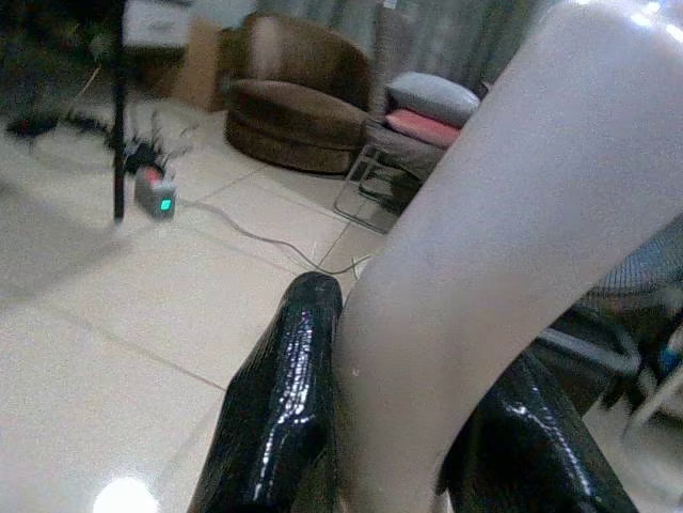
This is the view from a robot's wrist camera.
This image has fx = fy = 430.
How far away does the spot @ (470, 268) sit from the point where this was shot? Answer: That's 6 centimeters.
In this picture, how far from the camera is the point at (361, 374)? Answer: The depth is 7 centimeters.
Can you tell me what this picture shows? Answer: Two shiny black gripper fingers are around a smooth pale object in a room with a tiled floor, a brown rounded armchair and a chair stacked with cushions.
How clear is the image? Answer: Somewhat blurry and grainy, with glare spots
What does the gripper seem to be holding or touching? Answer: A smooth, pale, curved object
